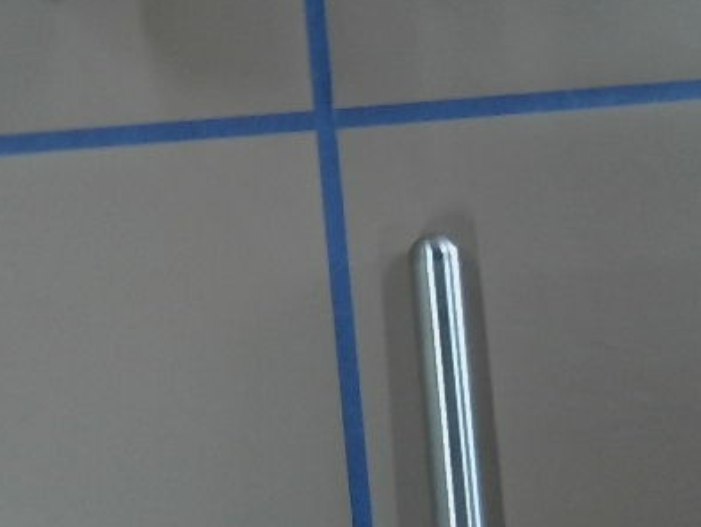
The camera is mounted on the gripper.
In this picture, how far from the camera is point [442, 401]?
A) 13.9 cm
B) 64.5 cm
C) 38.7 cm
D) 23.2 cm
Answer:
C) 38.7 cm
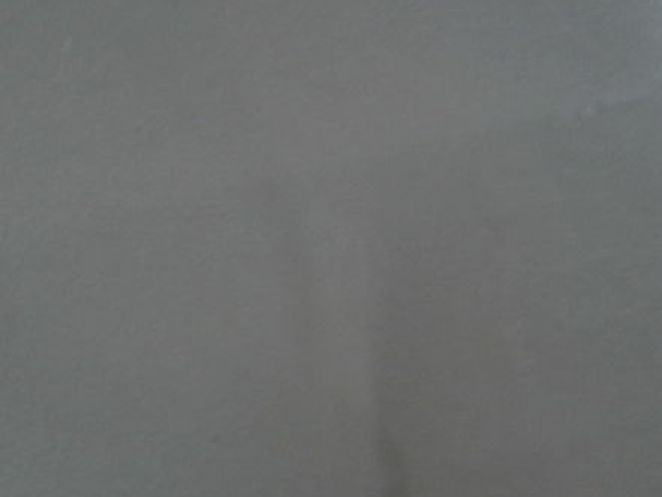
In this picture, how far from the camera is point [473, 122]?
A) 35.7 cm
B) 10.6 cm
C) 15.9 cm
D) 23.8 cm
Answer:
C) 15.9 cm
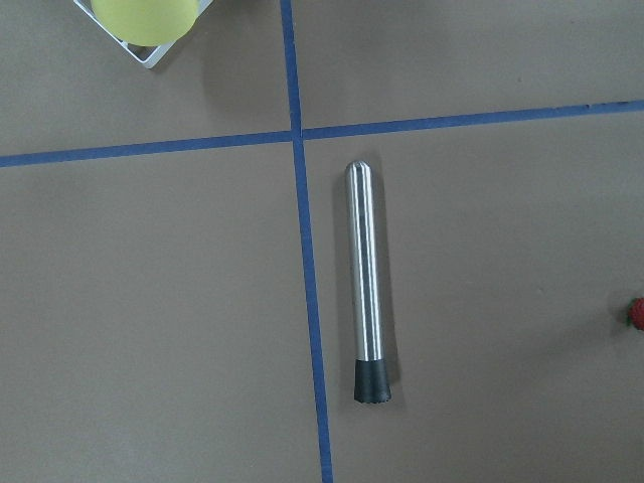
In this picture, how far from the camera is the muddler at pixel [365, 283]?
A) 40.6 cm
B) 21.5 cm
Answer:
A) 40.6 cm
